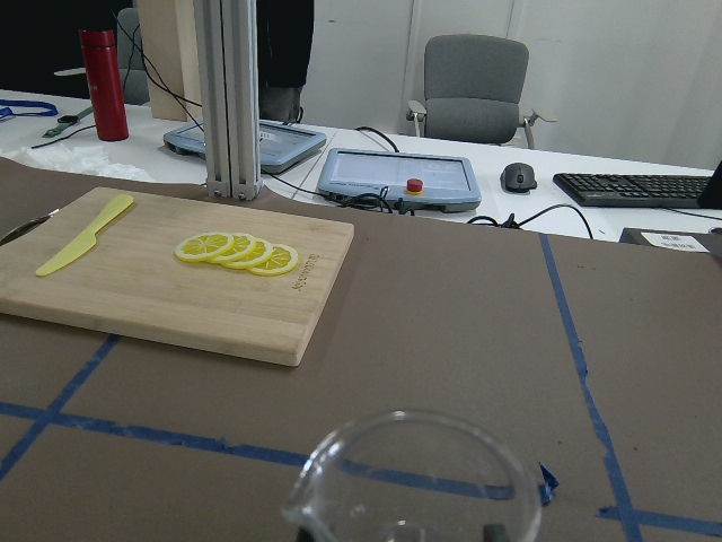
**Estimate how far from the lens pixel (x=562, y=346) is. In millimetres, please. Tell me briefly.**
Pixel (x=562, y=346) sits about 475 mm away.

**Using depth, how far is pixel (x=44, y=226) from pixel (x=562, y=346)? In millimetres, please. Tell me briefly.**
My estimate is 542 mm.

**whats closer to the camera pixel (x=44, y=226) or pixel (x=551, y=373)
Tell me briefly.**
Looks like pixel (x=551, y=373).

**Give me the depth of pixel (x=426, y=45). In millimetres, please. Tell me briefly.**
That's 2122 mm.

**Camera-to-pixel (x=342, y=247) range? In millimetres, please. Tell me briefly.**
Pixel (x=342, y=247) sits about 567 mm away.

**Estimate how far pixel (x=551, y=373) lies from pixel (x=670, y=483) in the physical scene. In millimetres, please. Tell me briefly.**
Somewhere around 117 mm.

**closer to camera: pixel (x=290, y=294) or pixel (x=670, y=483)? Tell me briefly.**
Pixel (x=670, y=483) is closest.

